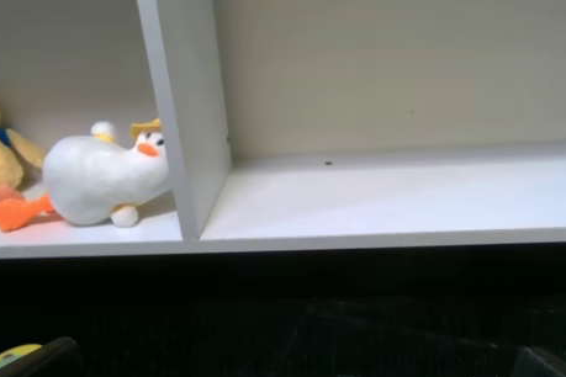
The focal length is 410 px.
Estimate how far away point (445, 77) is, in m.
0.44
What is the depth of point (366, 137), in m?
0.48
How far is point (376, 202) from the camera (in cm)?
35.9
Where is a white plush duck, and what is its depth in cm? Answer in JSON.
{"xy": [102, 178], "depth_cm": 32.9}
